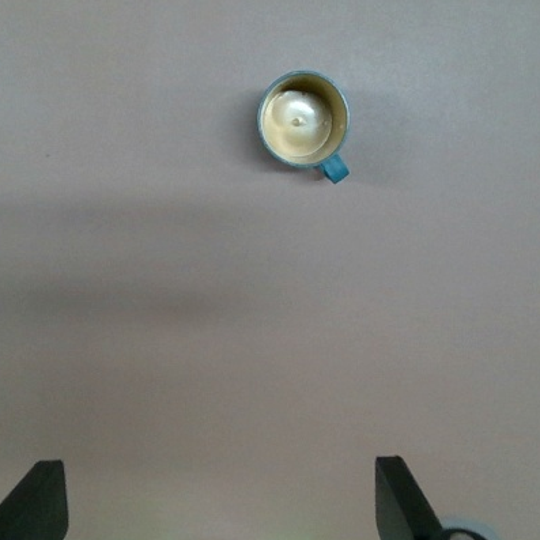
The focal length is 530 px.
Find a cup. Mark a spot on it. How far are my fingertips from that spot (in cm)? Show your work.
Where the fingertips would meet: pixel (223, 465), depth ~ 16.4 cm
Cup: pixel (304, 116), depth ~ 55.2 cm
Forward = object depth - fingertip depth = 55.2 - 16.4 = 38.8 cm
Right of the fingertips ~ 5.9 cm
Down from the fingertips ~ -22.5 cm
Straight-line distance = sqrt(forward**2 + right**2 + down**2) = sqrt(38.8**2 + 5.9**2 + (-22.5)**2) = 45.2 cm
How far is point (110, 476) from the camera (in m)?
0.670
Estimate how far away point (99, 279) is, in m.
0.604
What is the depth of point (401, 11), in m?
0.524
